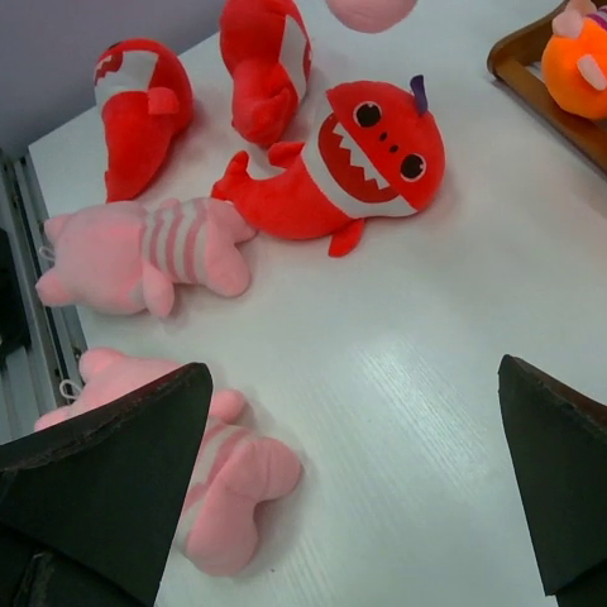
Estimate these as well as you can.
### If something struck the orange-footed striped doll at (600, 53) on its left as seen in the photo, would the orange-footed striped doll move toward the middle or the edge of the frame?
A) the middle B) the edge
B) the edge

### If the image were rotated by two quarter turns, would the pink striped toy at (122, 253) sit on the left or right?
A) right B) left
A) right

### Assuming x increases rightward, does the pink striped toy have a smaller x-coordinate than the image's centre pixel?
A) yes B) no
A) yes

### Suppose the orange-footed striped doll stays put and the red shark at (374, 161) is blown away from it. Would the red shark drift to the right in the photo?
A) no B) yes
A) no

